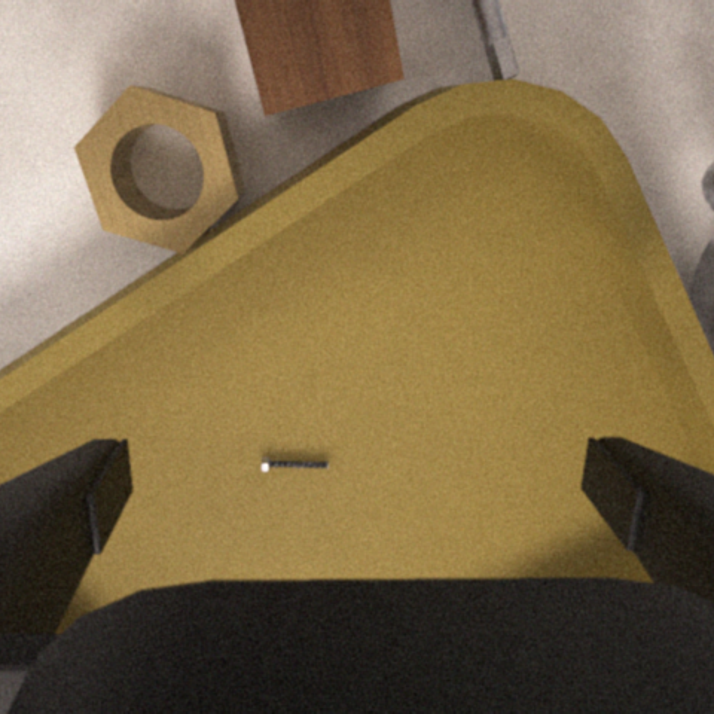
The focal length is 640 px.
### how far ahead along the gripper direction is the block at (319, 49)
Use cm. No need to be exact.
The block at (319, 49) is 3 centimetres ahead.

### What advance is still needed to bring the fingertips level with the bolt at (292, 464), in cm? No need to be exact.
Still 7 centimetres.

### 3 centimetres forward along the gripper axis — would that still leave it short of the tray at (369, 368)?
yep

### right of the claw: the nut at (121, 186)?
nope

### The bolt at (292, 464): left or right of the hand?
Left for the bolt at (292, 464).

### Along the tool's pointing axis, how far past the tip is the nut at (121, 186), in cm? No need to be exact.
5 centimetres.

